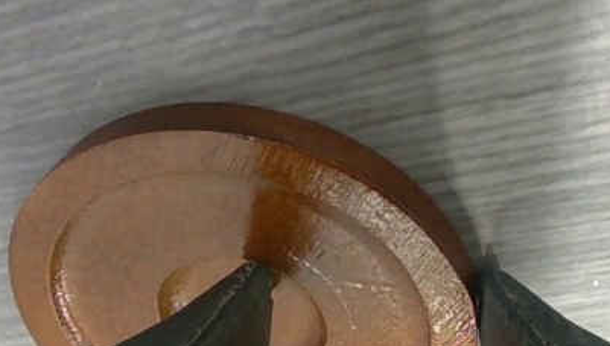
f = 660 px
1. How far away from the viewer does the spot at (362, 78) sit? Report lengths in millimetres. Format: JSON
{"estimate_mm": 125}
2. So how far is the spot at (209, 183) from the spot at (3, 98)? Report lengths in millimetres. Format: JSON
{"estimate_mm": 47}
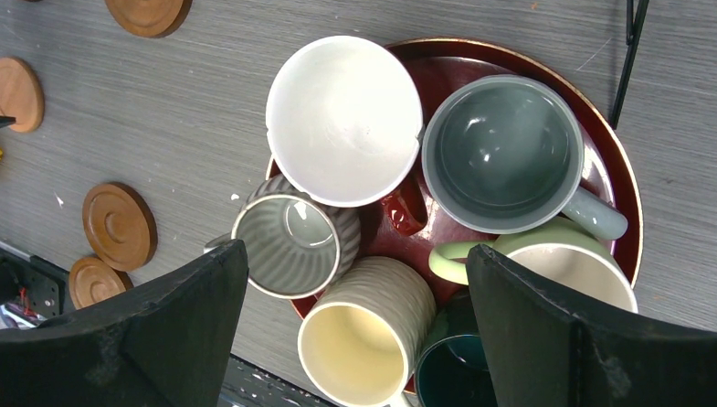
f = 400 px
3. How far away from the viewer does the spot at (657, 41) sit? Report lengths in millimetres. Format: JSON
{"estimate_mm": 257}
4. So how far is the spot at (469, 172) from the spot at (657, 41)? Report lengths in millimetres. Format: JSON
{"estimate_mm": 148}
